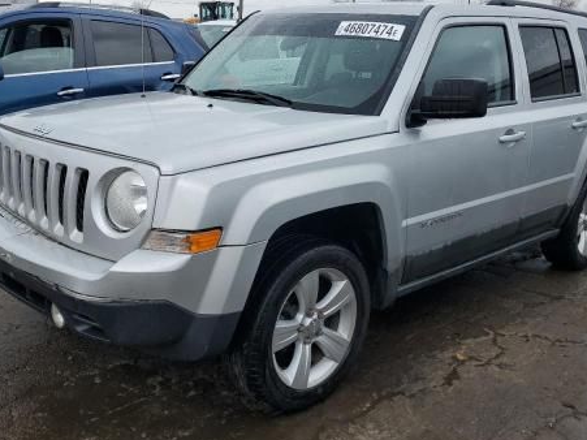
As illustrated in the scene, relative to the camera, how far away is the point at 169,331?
9.15 feet

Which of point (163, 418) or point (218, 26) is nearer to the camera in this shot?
point (163, 418)

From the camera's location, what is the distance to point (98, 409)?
11.0 feet

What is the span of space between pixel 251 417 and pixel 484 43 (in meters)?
2.47

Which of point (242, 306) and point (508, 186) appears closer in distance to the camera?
point (242, 306)

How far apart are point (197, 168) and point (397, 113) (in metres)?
1.20

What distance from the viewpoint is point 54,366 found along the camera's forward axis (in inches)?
148

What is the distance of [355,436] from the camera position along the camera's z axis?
322 centimetres

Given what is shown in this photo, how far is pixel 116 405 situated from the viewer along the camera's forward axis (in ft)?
11.2

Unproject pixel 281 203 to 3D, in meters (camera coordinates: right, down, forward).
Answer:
(-0.05, -0.07, 2.93)

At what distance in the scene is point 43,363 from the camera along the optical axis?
3.79 meters

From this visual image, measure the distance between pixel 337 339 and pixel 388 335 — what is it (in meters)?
0.97

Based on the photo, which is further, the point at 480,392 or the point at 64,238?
the point at 480,392

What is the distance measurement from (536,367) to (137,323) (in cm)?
229

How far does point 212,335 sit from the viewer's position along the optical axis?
2832mm

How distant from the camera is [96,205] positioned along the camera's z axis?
288 cm

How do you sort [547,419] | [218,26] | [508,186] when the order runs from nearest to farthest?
[547,419]
[508,186]
[218,26]

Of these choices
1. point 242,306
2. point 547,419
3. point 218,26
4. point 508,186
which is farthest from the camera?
point 218,26

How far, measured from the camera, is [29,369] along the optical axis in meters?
3.73

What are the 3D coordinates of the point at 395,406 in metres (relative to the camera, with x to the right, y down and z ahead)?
(0.48, 0.89, 3.49)

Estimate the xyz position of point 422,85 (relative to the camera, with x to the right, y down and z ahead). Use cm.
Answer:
(65, -68, 369)

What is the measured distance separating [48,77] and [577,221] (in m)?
4.38

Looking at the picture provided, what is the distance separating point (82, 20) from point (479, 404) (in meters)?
4.81
